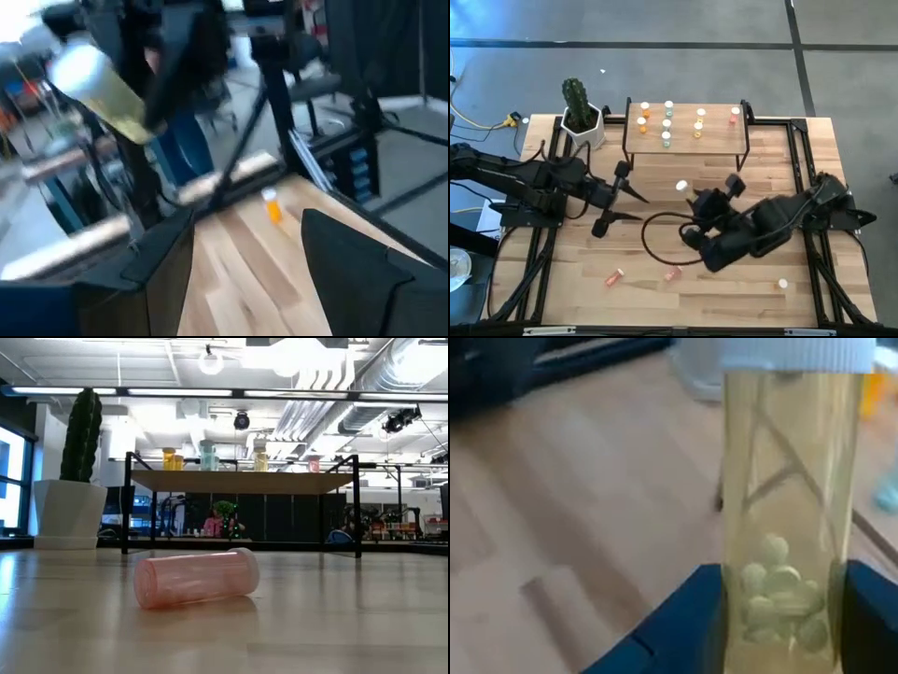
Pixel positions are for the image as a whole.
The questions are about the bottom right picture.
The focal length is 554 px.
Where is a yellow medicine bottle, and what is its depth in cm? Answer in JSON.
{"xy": [789, 507], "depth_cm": 9.5}
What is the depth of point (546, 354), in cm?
65.3
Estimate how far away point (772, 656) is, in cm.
9.8
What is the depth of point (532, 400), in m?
0.614
